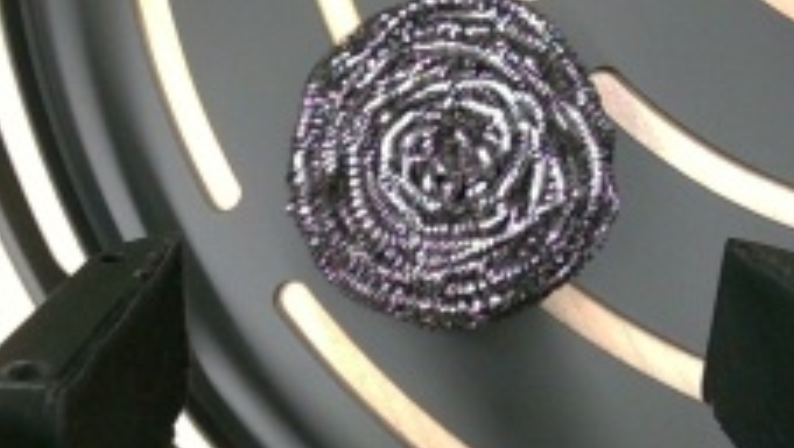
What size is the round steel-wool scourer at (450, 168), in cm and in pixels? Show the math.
True size: about 5.6 cm
Opposite edges: (374, 16), (520, 307)
Size in the image = sqrt((520 - 374)^2 + (307 - 16)^2) = 326 px
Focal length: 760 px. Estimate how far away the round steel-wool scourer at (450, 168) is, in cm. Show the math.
Depth = focal length * true size / size in the image = 760 * 5.6 / 326 = 13.1 cm
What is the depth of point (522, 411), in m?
0.159
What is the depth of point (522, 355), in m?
0.160
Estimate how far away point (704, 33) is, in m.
0.162
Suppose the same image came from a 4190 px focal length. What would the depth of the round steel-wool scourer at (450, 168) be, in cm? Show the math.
Depth = focal length * true size / size in the image = 4190 * 5.6 / 326 = 72.0 cm
